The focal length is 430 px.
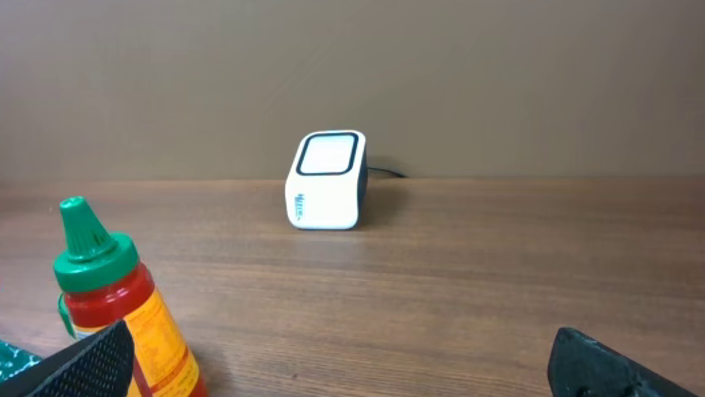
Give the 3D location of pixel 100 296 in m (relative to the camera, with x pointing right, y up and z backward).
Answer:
(-0.128, -0.050, -0.216)

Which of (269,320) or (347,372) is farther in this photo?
(269,320)

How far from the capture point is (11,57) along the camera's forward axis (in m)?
0.70

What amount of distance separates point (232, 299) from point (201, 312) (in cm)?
3.1

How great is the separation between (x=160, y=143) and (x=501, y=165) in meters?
0.55

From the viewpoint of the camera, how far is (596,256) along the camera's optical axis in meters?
0.42

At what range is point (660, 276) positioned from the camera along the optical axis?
1.264 feet

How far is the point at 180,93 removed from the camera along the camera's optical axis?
0.67 m

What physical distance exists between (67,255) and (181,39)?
0.49 m

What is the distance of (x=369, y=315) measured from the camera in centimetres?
38.1

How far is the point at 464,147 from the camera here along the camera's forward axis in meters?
0.60

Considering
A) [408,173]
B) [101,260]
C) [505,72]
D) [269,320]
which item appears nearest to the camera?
[101,260]

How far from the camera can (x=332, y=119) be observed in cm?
62.9

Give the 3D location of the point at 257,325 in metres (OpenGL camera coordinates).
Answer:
(-0.084, -0.113, -0.383)

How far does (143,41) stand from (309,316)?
507 mm

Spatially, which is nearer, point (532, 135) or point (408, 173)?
point (532, 135)

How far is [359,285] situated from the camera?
0.42m

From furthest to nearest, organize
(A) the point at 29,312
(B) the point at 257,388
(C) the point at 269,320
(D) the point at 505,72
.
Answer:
(D) the point at 505,72 → (A) the point at 29,312 → (C) the point at 269,320 → (B) the point at 257,388

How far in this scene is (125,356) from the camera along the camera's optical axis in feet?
0.30

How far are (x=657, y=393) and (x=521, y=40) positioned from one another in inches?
20.95

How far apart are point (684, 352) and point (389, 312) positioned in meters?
0.21

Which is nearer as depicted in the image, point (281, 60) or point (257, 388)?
point (257, 388)

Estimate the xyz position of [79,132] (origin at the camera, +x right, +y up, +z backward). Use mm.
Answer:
(-486, 117, -748)
